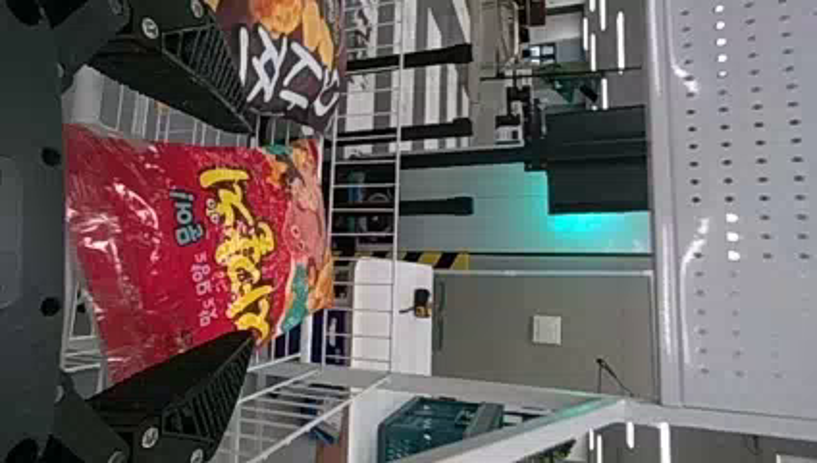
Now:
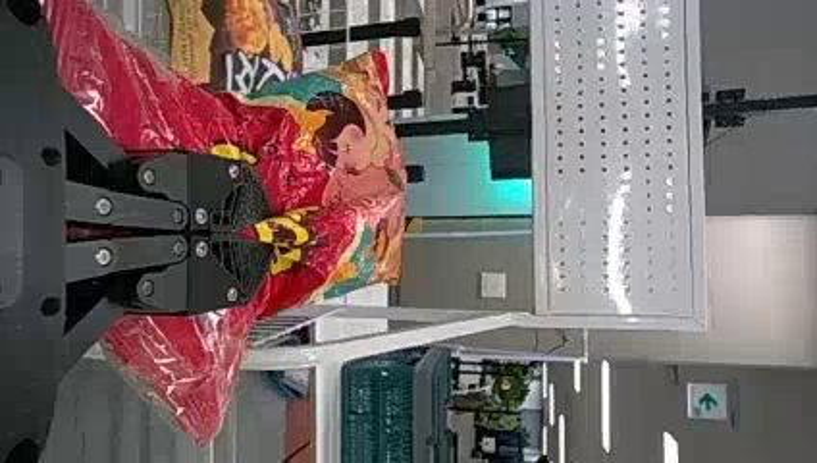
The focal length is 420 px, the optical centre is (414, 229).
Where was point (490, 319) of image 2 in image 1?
[600, 413]
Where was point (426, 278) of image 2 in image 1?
[472, 319]
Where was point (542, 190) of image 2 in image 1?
[668, 227]
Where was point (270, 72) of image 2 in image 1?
[303, 63]
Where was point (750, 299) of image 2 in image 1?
out of view
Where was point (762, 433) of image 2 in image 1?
out of view
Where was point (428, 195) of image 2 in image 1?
[476, 229]
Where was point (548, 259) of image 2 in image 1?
[679, 326]
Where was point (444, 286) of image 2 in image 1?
[491, 329]
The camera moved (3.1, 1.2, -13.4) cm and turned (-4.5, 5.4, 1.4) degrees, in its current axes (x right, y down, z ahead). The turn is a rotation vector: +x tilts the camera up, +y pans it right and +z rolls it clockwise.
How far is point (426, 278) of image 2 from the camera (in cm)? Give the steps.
Same point in image 1: (472, 319)
Lens distortion: small
With the camera's turn undone = (472, 319) rotated by (4.5, -5.4, -1.4) degrees = (433, 283)
Shift in x = 433 − 426 = 7 px, too small to triangulate
Depth by eye ≈ 218.8 cm
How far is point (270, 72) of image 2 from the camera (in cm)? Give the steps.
Same point in image 1: (303, 63)
Lens distortion: small
With the camera's turn undone = (303, 63) rotated by (4.5, -5.4, -1.4) degrees = (250, 21)
Shift in y = 21 − 72 = -51 px
Pixels from centre = 21 − 229 = -208 px
Depth = (focal length × move down − pixels from centre × move ahead) ÷ shift = (420 × 1.2 − (-208) × (-13.4)) ÷ (-51) = (504 − 2787.2) ÷ (-51) = -2283.2 ÷ (-51) = 44.8 cm
